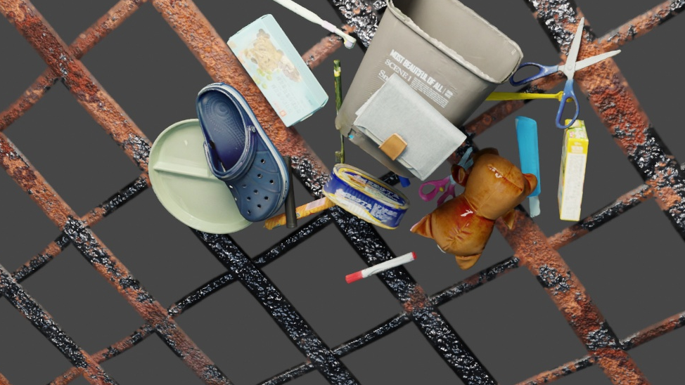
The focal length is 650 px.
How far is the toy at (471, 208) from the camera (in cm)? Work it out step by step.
Opposite edges: (507, 159), (444, 252)
Actual span across the view ≈ 18.5 cm
Span in pixels = √((507 - 444)² + (252 - 159)²) = 112 px
Depth = focal length · actual span / span in pixels = 650 · 18.5 / 112 = 107.4 cm
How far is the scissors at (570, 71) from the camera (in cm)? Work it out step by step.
Opposite edges: (620, 51), (555, 123)
Actual span across the view ≈ 14.9 cm
Span in pixels = √((620 - 555)² + (123 - 51)²) = 97 px
Depth = focal length · actual span / span in pixels = 650 · 14.9 / 97 = 99.8 cm
